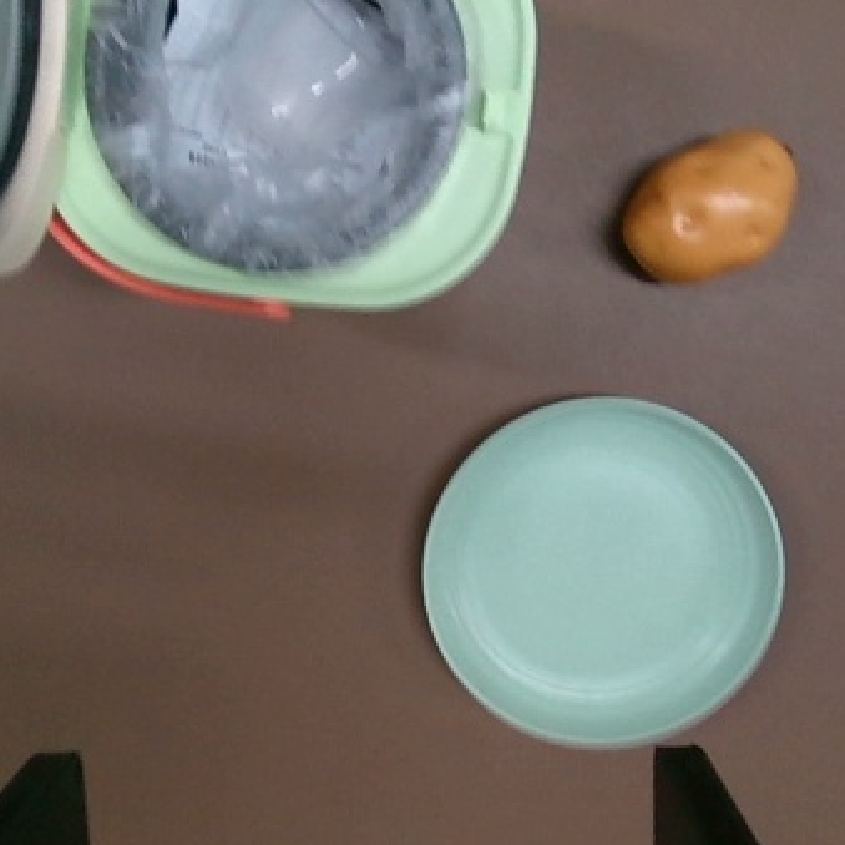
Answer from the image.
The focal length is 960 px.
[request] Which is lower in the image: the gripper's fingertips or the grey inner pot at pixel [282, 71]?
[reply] the gripper's fingertips
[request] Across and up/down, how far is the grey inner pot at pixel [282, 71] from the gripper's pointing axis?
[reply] left by 4.7 cm, up by 14.7 cm
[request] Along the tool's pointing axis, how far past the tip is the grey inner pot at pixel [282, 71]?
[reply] 20.2 cm
